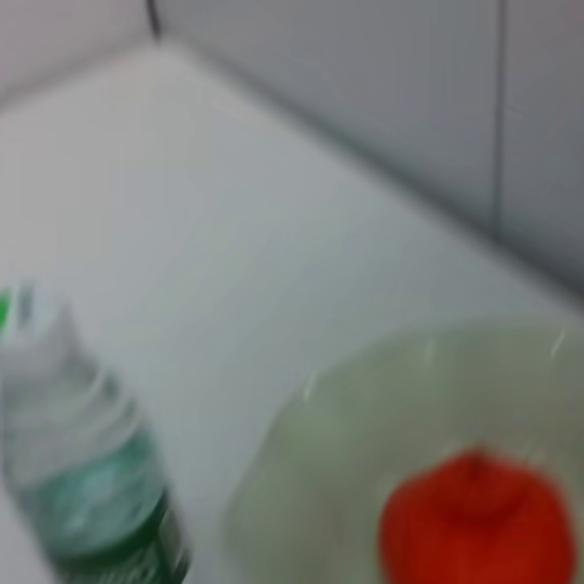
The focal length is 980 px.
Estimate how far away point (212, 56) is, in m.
0.806
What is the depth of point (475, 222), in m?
0.635
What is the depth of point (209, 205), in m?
0.682
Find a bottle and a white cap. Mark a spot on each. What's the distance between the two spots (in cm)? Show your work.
Bottle: pixel (80, 467), depth: about 36.4 cm
White cap: pixel (26, 334), depth: about 33.1 cm
Offset in the image plane: about 4.8 cm
Depth offset = 36.4 - 33.1 = 3.3 cm
Total distance = sqrt(offset in the image plane^2 + depth offset^2) = sqrt(4.8^2 + 3.3^2) = 5.8 cm
